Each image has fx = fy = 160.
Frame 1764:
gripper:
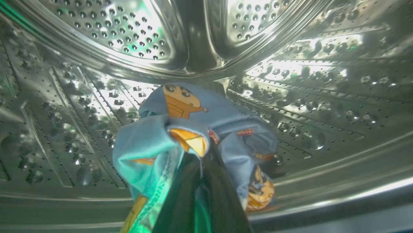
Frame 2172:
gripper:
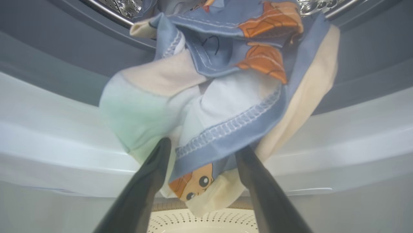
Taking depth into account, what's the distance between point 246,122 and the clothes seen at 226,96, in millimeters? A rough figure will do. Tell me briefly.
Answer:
Roughly 15 mm.
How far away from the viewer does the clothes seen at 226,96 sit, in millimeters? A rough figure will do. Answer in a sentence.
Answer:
I'd estimate 78 mm.
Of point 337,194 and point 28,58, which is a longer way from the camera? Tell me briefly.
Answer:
Point 337,194.
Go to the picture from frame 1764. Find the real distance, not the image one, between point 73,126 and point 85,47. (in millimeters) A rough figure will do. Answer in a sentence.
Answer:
My estimate is 149 mm.
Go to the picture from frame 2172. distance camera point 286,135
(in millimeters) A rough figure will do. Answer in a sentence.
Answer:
It's 90 mm away.
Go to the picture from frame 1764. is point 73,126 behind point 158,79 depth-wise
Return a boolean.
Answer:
False
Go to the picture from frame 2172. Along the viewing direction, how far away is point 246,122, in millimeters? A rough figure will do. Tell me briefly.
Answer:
75 mm.
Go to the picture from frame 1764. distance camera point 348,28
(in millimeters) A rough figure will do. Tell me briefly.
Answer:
About 204 mm.
